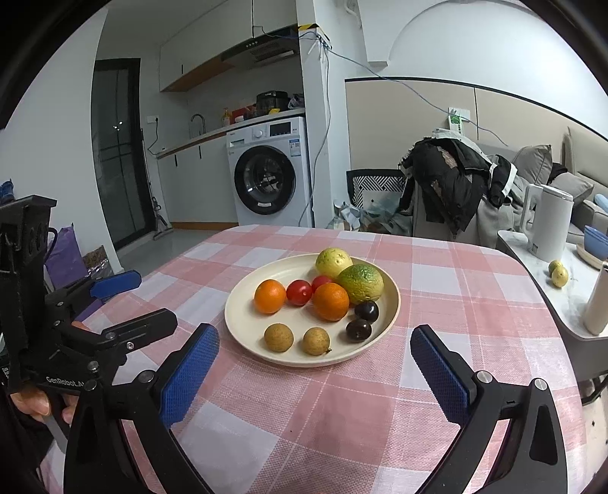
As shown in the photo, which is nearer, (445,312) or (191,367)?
(191,367)

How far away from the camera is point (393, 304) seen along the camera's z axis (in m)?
0.237

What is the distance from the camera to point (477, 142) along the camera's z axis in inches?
52.01

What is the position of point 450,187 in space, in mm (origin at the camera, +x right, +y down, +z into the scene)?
(596, -331, 862)

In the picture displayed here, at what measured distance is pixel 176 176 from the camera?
2069 millimetres

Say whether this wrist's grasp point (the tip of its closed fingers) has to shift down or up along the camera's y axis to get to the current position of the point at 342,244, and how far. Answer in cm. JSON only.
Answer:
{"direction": "up", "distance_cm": 7.0}

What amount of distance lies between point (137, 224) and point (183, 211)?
58.0 cm

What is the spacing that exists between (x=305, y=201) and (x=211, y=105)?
74.51 inches

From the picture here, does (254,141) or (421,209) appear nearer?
(421,209)

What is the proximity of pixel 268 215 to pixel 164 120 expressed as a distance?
2.021 meters

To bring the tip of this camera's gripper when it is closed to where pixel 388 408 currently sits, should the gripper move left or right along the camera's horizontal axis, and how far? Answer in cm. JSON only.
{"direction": "right", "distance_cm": 5.7}

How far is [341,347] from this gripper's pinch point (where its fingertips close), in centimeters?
9.9

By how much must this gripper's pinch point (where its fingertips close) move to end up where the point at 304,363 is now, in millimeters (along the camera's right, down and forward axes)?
(-9, 45, 46)

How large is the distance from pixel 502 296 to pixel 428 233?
880 mm

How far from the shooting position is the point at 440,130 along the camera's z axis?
1040 mm

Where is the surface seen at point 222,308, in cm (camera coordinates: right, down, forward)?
(-12.2, 6.1, 29.0)

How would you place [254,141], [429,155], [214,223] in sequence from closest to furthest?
[429,155]
[254,141]
[214,223]

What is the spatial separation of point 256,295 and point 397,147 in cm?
183.6

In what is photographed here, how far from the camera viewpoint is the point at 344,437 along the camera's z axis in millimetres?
134

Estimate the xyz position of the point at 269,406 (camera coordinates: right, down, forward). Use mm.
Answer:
(-36, 118, 162)

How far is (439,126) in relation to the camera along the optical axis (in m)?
1.410

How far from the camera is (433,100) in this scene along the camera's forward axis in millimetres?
1324

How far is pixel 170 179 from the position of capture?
2.124 m

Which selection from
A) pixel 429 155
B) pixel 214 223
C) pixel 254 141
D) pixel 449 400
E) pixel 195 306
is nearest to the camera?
pixel 449 400

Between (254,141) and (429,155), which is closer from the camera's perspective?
(429,155)

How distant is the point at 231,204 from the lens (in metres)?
1.946

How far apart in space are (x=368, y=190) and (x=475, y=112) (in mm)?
1196
